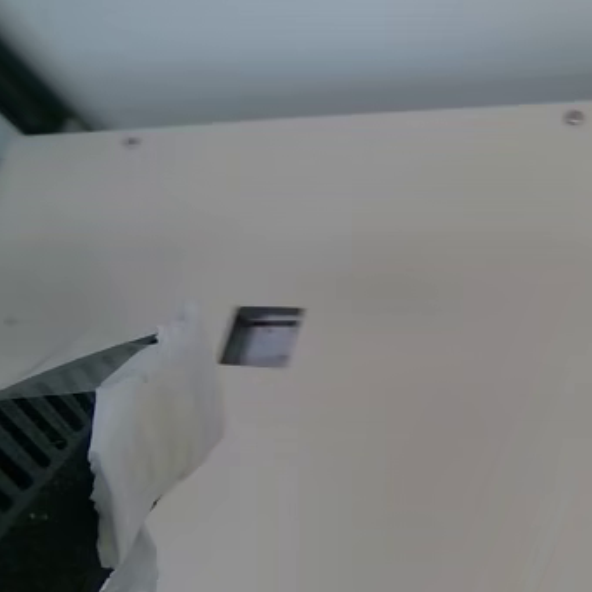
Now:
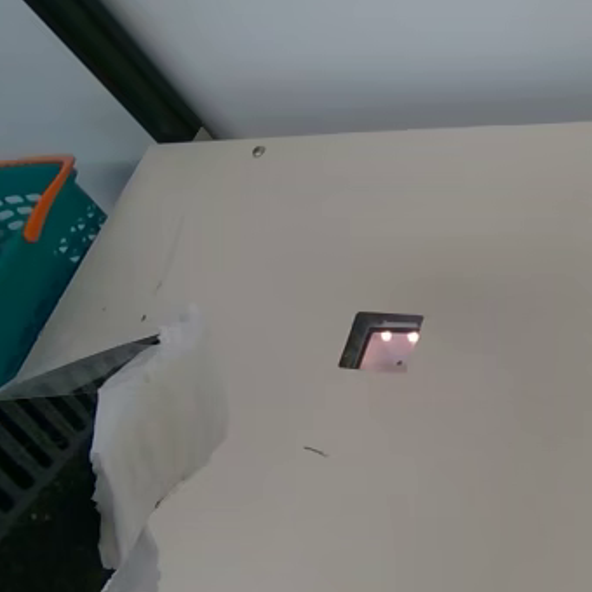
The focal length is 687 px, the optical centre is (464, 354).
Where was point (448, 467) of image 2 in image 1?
[333, 459]
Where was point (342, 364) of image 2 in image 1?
[223, 360]
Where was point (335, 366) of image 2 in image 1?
[216, 362]
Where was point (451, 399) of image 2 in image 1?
[335, 391]
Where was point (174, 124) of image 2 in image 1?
[40, 114]
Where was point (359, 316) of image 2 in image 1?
[239, 310]
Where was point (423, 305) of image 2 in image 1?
[306, 298]
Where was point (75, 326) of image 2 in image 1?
out of view
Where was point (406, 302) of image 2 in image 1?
[288, 295]
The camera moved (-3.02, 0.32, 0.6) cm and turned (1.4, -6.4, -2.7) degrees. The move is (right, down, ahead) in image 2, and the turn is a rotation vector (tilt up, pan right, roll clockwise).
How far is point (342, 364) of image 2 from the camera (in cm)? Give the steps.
Match in image 1: (223, 360)
Lens distortion: small
Corrected for the turn = (223, 360) rotated by (-1.4, 6.4, 2.7) degrees = (306, 367)
Parallax in x = 306 - 342 = -36 px
Pixels from centre = 306 - 464 = -158 px
Depth = (focal length * move right - pixels from centre * move ahead) / parallax = (687 * (-3.02) - (-158) * 0.6) / (-36) = (-2074.74 - (-94.8)) / (-36) = -1979.94 / (-36) = 55.0 cm
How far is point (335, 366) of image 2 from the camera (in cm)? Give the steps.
Match in image 1: (216, 362)
Lens distortion: small
Corrected for the turn = (216, 362) rotated by (-1.4, 6.4, 2.7) degrees = (299, 369)
Parallax in x = 299 - 335 = -36 px
Pixels from centre = 299 - 464 = -165 px
Depth = (focal length * move right - pixels from centre * move ahead) / parallax = (687 * (-3.02) - (-165) * 0.6) / (-36) = (-2074.74 - (-99)) / (-36) = -1975.74 / (-36) = 54.9 cm
